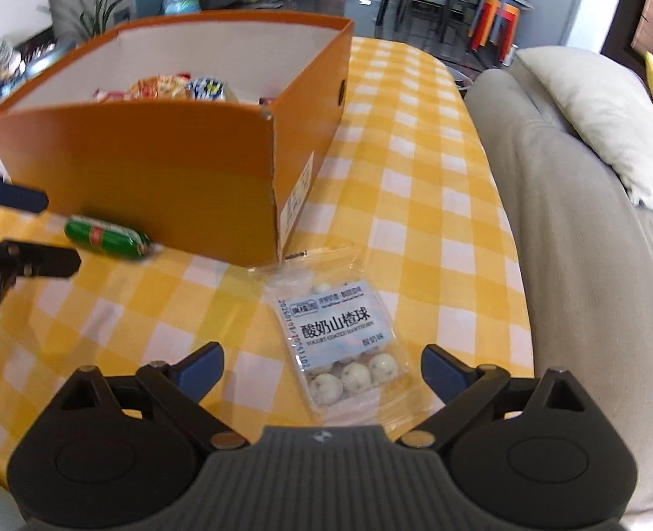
What depth would a depth sensor at the camera report for the beige sofa at column 566, row 195 (millimeters)? Tell me briefly. 359 mm.
How much farther than the box at column 164, row 160 is the spot at pixel column 574, row 280 from the camera (millimeters)? Tell me briefly. Something like 156 mm.
I'm wondering how far the spot at pixel column 268, row 242 is from the beige sofa at column 566, row 195. (Unit: millimeters) Tell me briefly. About 424 mm apart.
The spot at pixel column 268, row 242 closer than the tablecloth at column 419, row 152? Write 1 for yes and 0 for no. 1
I need to know if the spot at pixel column 89, row 342 is closer than 70 mm to the camera. Write 1 for yes and 0 for no. 0
